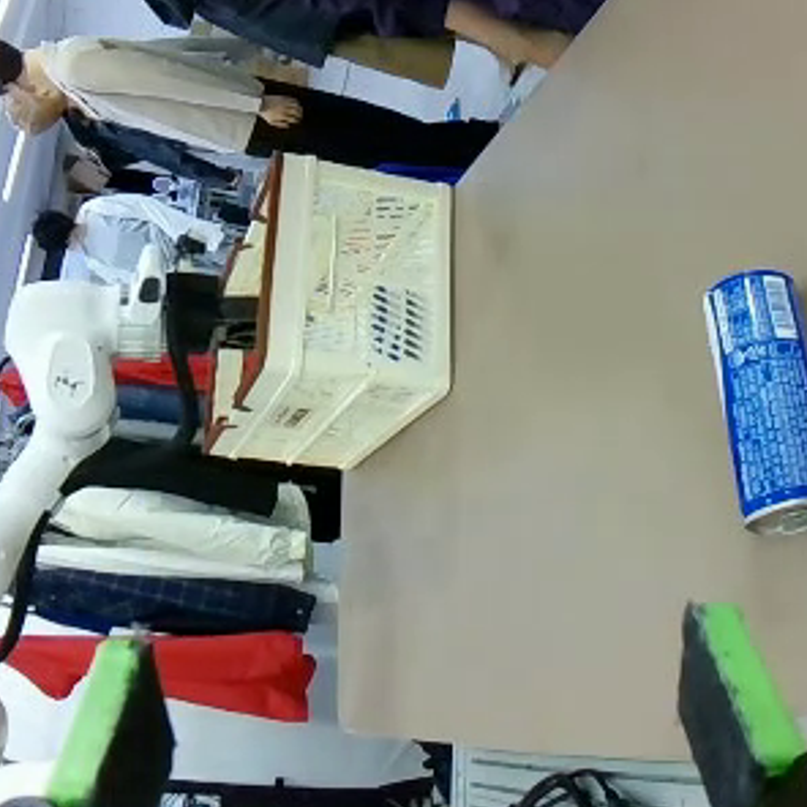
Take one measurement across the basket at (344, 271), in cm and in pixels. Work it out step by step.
Actual size ≈ 19.7 cm
Edges: (261, 306), (448, 326)
Apparent size = sqrt((448 - 261)^2 + (326 - 306)^2) = 188 px
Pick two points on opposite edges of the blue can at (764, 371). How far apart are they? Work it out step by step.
Actual size ≈ 13.9 cm
Edges: (743, 272), (798, 531)
Apparent size = sqrt((798 - 743)^2 + (531 - 272)^2) = 265 px
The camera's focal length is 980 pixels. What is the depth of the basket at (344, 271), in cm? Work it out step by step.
Distance from the camera = focal length * actual size / apparent size = 980 * 19.7 / 188 = 102.7 cm
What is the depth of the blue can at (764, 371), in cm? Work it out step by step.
Distance from the camera = focal length * actual size / apparent size = 980 * 13.9 / 265 = 51.4 cm
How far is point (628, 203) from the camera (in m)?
0.724
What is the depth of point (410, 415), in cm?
109.9
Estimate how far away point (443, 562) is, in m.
0.972
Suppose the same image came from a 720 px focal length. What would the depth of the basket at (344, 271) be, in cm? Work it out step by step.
Distance from the camera = focal length * actual size / apparent size = 720 * 19.7 / 188 = 75.4 cm
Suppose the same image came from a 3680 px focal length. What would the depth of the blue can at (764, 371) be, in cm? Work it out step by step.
Distance from the camera = focal length * actual size / apparent size = 3680 * 13.9 / 265 = 193.0 cm
